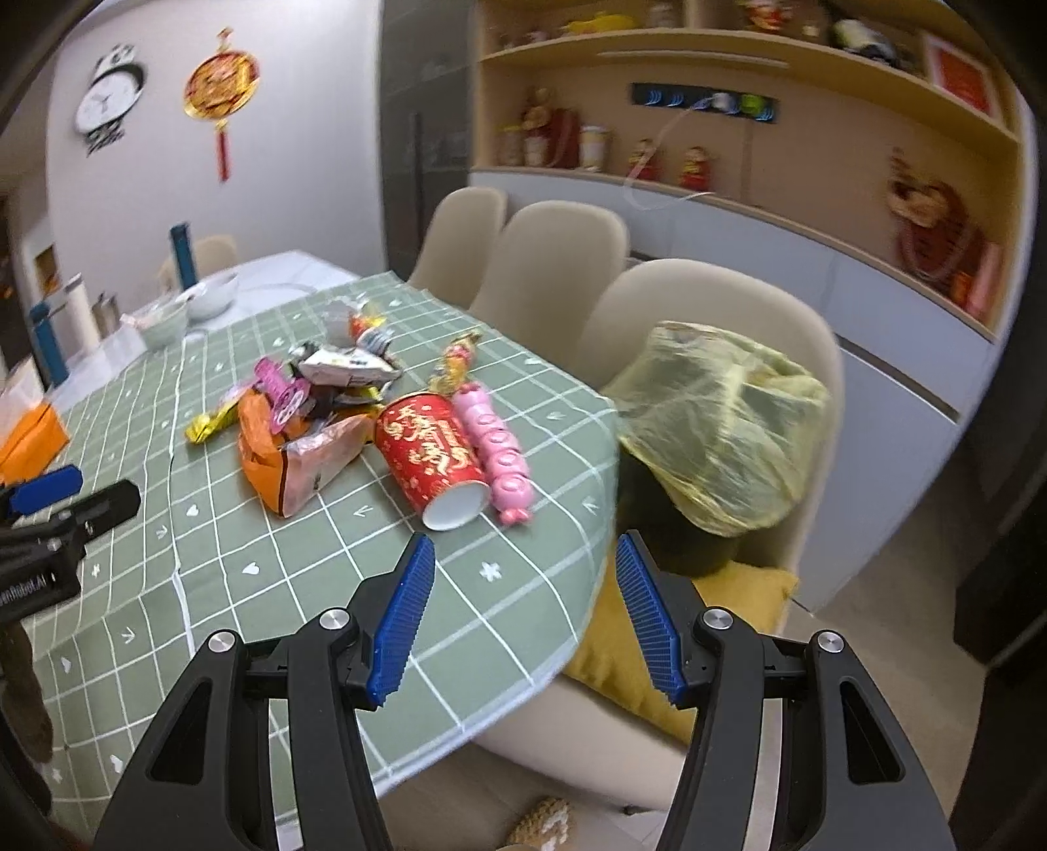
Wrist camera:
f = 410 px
**Determine if the green checked cloth at (205, 560) sits right or left of the red cup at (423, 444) in the picture.**
left

**Is the red cup less than 10 centimeters wide from edge to edge? Return a boolean.**
true

**Centring the orange plastic bag at (288, 465) horizontally in the frame: does it need to travel right or left?**
right

